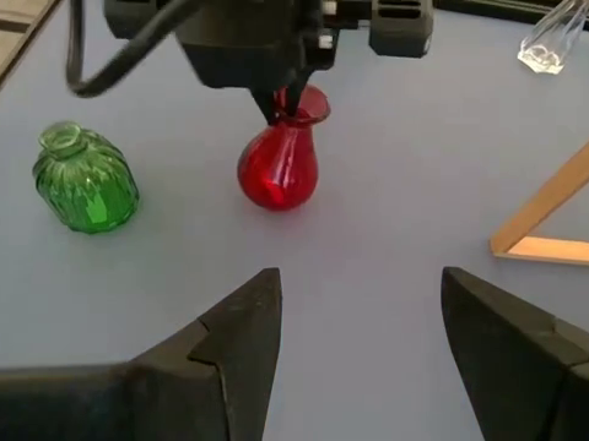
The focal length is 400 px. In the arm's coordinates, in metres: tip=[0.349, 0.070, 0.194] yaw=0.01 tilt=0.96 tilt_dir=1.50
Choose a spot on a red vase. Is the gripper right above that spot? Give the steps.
Red vase: at (280, 165)
Where the gripper would land: (303, 407)
Offset right in the picture: about -0.027 m
Offset up in the picture: about 0.152 m
Picture right, in the arm's axes = (cos(yaw), sin(yaw)) = (cos(0.01), sin(0.01)) = (1.000, 0.010)
Picture up, in the arm's axes = (-sin(yaw), cos(yaw)) = (-0.010, 1.000)
Move = offset right * picture right + offset up * picture up = -0.027 * (1.000, 0.010) + 0.152 * (-0.010, 1.000) = (-0.029, 0.152) m
Target = tip + move = (0.349, 0.070) + (-0.029, 0.152) = (0.320, 0.222) m
Length of the move = sqrt((-0.029)^2 + 0.152^2) = 0.155 m
Lined up (within 0.02 m)? 0.155 >= 0.02, so no
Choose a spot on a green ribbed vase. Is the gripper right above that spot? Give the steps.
Green ribbed vase: at (85, 179)
Where the gripper would land: (303, 407)
Offset right in the picture: about -0.164 m
Offset up in the picture: about 0.136 m
Picture right, in the arm's axes = (cos(yaw), sin(yaw)) = (cos(0.01), sin(0.01)) = (1.000, 0.010)
Picture up, in the arm's axes = (-sin(yaw), cos(yaw)) = (-0.010, 1.000)
Move = offset right * picture right + offset up * picture up = -0.164 * (1.000, 0.010) + 0.136 * (-0.010, 1.000) = (-0.165, 0.134) m
Target = tip + move = (0.349, 0.070) + (-0.165, 0.134) = (0.184, 0.204) m
Length of the move = sqrt((-0.165)^2 + 0.134^2) = 0.213 m
Lined up (within 0.02 m)? 0.213 >= 0.02, so no
